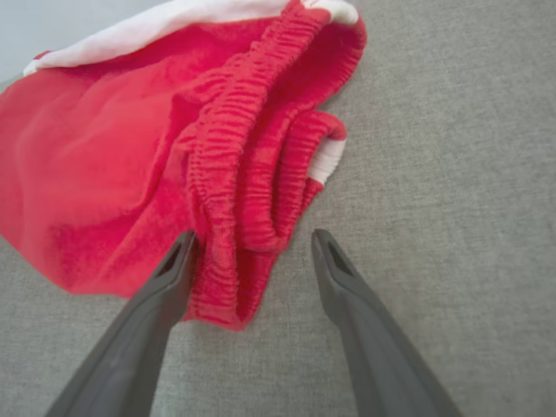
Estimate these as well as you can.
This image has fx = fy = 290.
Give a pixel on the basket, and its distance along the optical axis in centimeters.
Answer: no basket in this image
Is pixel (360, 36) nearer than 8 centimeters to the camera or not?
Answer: no
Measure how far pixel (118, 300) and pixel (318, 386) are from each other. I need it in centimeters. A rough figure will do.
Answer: about 9 centimeters
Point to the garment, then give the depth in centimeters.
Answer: (125, 145), 12 centimeters
